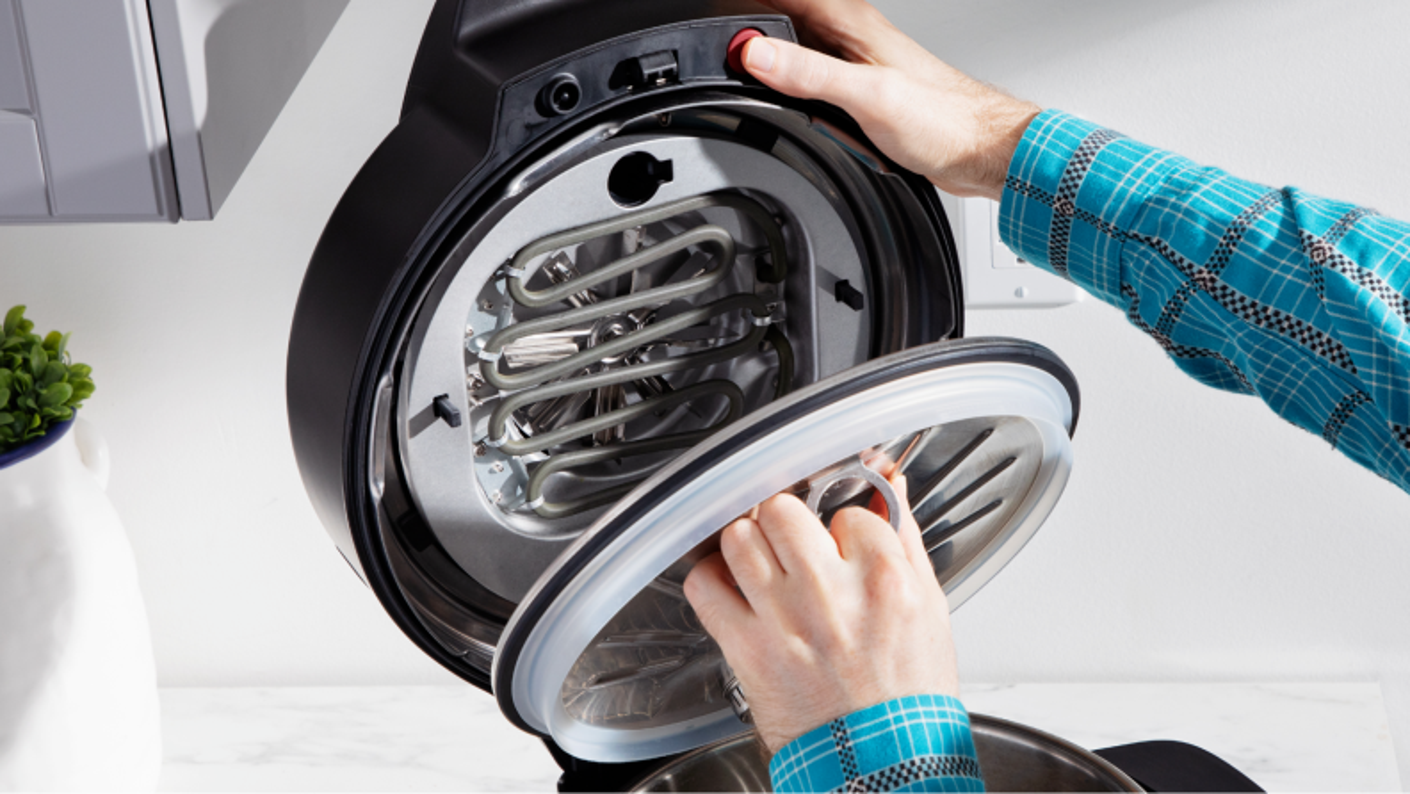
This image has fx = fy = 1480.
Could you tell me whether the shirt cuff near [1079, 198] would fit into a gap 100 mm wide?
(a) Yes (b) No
(a)
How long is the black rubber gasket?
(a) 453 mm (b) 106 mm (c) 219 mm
(c)
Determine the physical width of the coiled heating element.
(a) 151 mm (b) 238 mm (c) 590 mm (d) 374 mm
(a)
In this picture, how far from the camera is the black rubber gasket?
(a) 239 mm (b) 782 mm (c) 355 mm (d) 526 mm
(d)
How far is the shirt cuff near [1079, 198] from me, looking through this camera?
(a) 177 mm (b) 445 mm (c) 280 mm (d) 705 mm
(d)
